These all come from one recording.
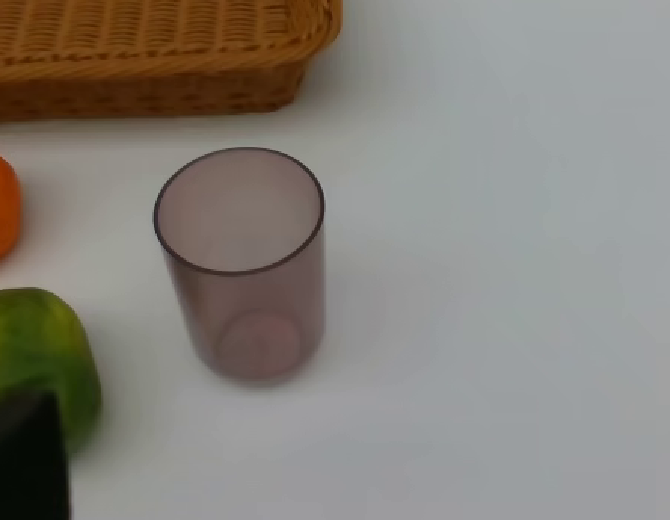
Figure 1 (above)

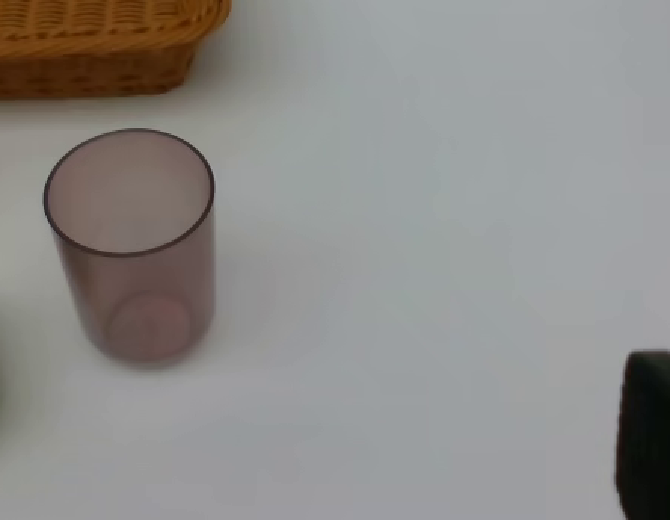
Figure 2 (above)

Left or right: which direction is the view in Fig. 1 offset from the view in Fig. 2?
left

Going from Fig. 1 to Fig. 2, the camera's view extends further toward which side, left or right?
right

